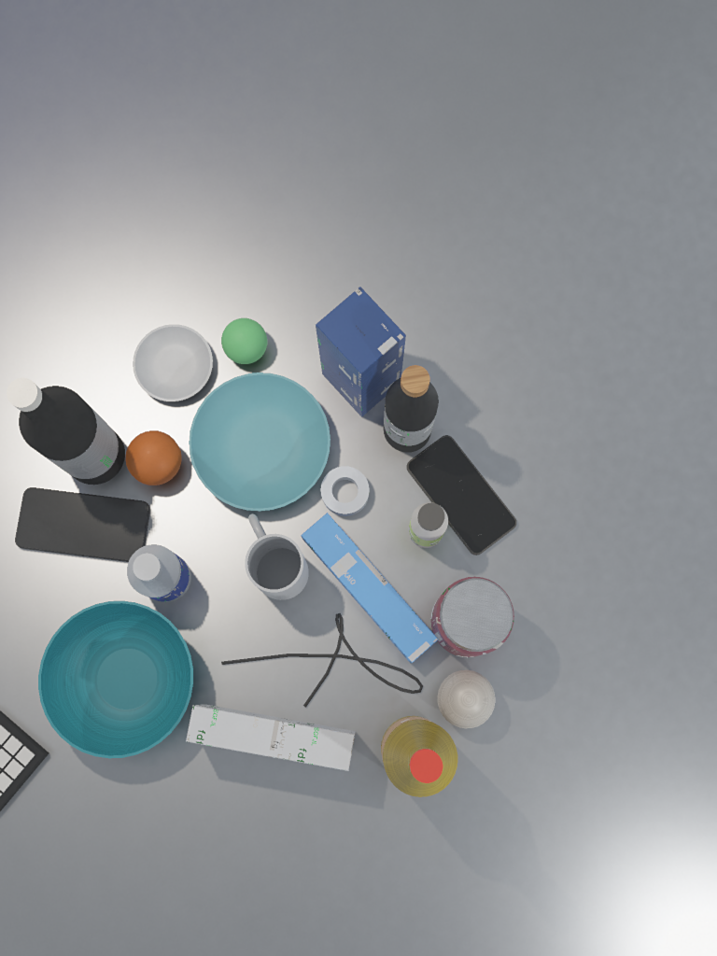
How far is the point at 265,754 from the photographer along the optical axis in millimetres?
1243

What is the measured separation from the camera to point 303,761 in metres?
1.24

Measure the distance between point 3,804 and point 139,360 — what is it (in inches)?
21.67

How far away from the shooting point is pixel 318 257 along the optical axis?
4.747 feet

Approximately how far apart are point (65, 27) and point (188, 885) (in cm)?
110.4

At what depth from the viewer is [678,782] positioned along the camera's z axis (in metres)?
1.33

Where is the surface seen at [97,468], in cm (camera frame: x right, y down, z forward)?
(-30.5, -1.1, 132.5)

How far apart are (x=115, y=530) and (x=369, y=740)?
39.6cm

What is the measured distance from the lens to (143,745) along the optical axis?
4.232 feet

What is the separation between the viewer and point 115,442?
4.420 ft

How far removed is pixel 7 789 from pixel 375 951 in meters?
0.46

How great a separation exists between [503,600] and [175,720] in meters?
0.40

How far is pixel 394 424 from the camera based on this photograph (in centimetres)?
128.1

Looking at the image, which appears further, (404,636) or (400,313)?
(400,313)

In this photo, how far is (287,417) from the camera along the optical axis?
140.5 centimetres

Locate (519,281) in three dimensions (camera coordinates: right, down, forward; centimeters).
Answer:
(20.4, -24.9, 143.9)

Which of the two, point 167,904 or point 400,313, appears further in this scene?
point 400,313

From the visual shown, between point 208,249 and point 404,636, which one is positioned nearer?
point 404,636

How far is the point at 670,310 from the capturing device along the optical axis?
143.1 cm

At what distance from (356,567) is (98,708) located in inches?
13.67

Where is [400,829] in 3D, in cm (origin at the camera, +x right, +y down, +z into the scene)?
(4.9, 40.9, 131.9)
